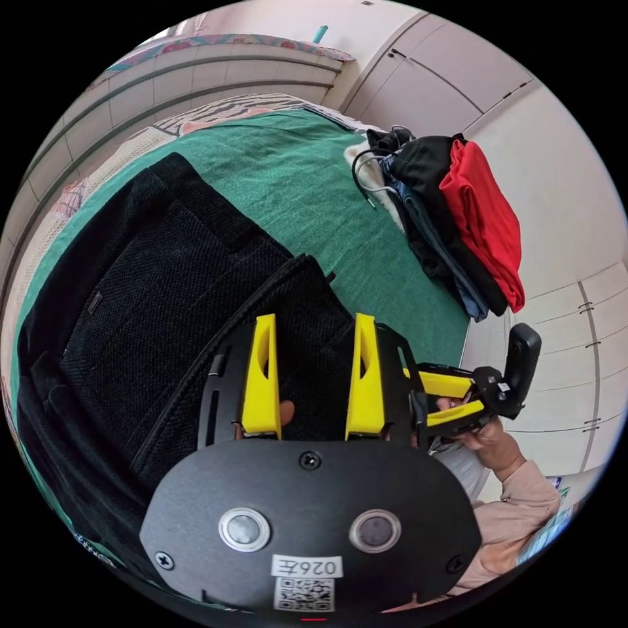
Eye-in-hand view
What's the distance to the point at (x=215, y=324) from the camera position (cm)? Answer in JSON.
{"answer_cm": 15.4}
The point at (x=292, y=231) is how far from the point at (x=165, y=270) (cm)? Answer in JSON.
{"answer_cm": 15.7}
Estimate how far from the lens the point at (x=394, y=166) is. (Unit: cm) Answer in JSON.
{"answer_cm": 21.2}
depth of the point at (x=165, y=270)
(Unit: cm) Answer in JSON.
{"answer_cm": 14.3}
Which is nearest the camera out of the point at (x=323, y=243) and the point at (x=298, y=258)? Answer in JSON.
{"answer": "point at (x=298, y=258)"}
Calculate the distance from the point at (x=298, y=258) to the point at (x=323, y=243). (Unit: cm) Answer in JSON.
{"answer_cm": 8.0}
